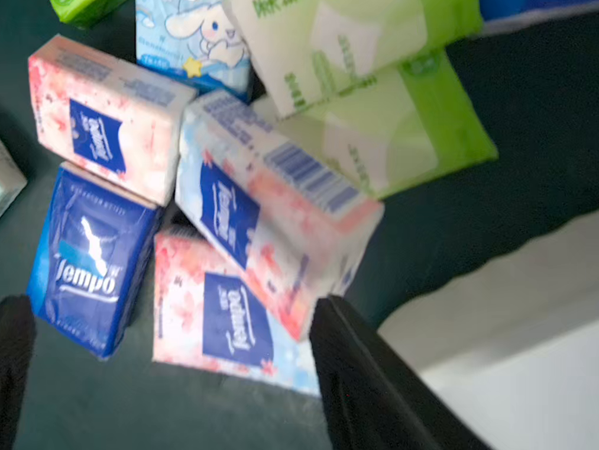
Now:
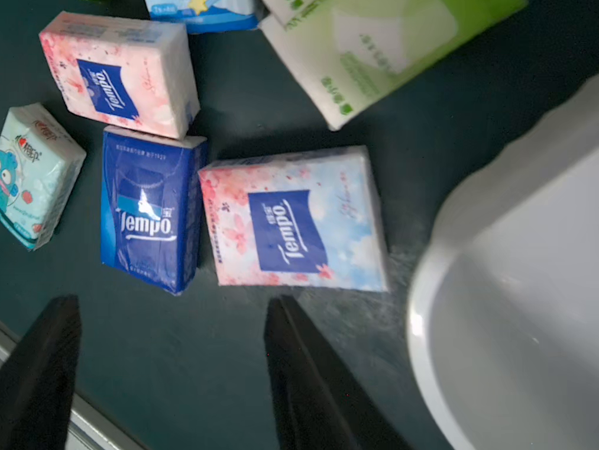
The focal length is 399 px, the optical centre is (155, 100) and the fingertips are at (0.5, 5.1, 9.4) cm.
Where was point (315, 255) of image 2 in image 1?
[261, 349]
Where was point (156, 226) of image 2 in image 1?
[98, 283]
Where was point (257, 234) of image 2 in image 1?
[206, 316]
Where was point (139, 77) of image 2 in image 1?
[141, 138]
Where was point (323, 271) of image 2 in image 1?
[266, 367]
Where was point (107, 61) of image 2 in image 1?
[108, 111]
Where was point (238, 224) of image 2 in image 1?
[188, 302]
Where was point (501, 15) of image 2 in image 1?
[474, 161]
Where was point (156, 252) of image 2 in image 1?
[92, 311]
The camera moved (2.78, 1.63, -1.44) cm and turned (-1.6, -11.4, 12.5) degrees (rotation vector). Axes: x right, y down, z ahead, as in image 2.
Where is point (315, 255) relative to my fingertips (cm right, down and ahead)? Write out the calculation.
Match in image 1: (261, 349)
Lens distortion: small
Without the rotation = (261, 349) rotated by (1.6, 11.4, -12.5) degrees = (405, 316)
Shift in x = 405 − 315 = 90 px
Pixels from centre = 405 − 155 = 250 px
Depth = (focal length × move right − pixels from centre × move ahead) / shift = (399 × 2.78 − 250 × (-1.44)) / 90 = (1109.22 − (-360)) / 90 = 1469.22 / 90 = 16.3 cm
Right of the camera ≈ 6.5 cm
Down from the camera ≈ 5.9 cm
Offset = (right, down, depth) − fingertips = (6.5, 5.9, 16.3) − (0.5, 5.1, 9.4) = (6.0, 0.8, 6.9) cm
Between the fingers? no
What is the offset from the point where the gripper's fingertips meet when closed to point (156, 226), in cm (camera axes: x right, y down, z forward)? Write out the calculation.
Match in image 1: (98, 283)
Lens distortion: small
Without the rotation = (98, 283) rotated by (1.6, 11.4, -12.5) degrees = (217, 269)
Shift in x = 217 − 156 = 61 px
Pixels from centre = 217 − 155 = 62 px
Depth = (focal length × move right − pixels from centre × move ahead) / shift = (399 × 2.78 − 62 × (-1.44)) / 61 = (1109.22 − (-89.28)) / 61 = 1198.5 / 61 = 19.6 cm
Right of the camera ≈ 0.0 cm
Down from the camera ≈ 5.8 cm
Offset = (right, down, depth) − fingertips = (0.0, 5.8, 19.6) − (0.5, 5.1, 9.4) = (-0.5, 0.7, 10.2) cm
Between the fingers? no
